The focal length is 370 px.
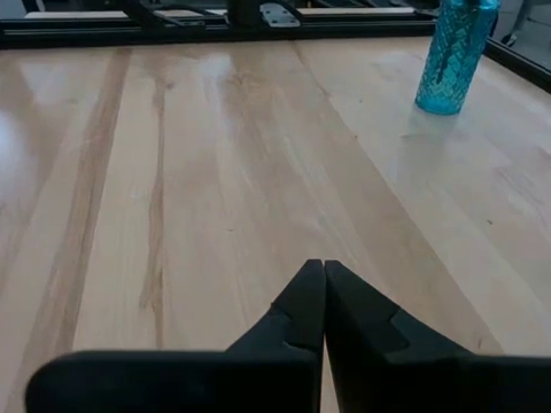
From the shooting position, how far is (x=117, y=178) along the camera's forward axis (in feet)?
1.03

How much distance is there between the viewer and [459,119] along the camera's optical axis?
410 mm

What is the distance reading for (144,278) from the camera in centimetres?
23.9

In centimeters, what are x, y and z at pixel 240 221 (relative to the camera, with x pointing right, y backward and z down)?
(-2.6, -28.0, 1.2)

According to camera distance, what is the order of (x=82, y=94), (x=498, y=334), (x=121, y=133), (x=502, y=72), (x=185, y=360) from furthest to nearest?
(x=502, y=72)
(x=82, y=94)
(x=121, y=133)
(x=498, y=334)
(x=185, y=360)

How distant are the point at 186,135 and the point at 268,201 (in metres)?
0.13

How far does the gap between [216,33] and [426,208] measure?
43.2 cm

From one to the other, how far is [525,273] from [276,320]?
0.25 meters

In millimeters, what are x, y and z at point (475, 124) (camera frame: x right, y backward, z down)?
(224, -404, -92)

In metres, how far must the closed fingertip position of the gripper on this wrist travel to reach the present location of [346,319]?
0.03

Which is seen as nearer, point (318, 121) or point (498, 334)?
point (498, 334)

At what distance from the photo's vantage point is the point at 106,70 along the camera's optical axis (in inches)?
18.96

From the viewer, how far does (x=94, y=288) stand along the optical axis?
0.762 feet

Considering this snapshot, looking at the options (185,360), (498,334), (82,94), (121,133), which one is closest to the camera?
(185,360)

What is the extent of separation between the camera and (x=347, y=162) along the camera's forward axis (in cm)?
34.1

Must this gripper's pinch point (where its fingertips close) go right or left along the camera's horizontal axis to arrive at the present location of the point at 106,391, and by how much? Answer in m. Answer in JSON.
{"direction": "left", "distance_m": 0.031}

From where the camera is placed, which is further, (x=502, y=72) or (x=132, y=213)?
(x=502, y=72)

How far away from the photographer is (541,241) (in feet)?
0.89

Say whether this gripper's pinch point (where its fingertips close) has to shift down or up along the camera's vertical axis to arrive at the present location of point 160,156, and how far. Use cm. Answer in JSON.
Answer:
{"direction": "up", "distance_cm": 6.4}

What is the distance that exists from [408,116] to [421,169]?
10.1cm

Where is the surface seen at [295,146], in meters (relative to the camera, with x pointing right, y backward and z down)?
(0.020, -0.360, -0.058)

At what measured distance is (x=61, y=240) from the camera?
26.2 centimetres

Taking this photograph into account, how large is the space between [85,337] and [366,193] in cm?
22.4

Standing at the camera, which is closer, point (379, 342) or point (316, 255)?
point (379, 342)

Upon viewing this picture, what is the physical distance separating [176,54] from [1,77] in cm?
21.2

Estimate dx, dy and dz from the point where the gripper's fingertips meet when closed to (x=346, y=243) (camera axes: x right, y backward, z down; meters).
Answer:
(0.036, -0.157, 0.008)

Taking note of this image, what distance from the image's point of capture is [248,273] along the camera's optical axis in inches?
9.60
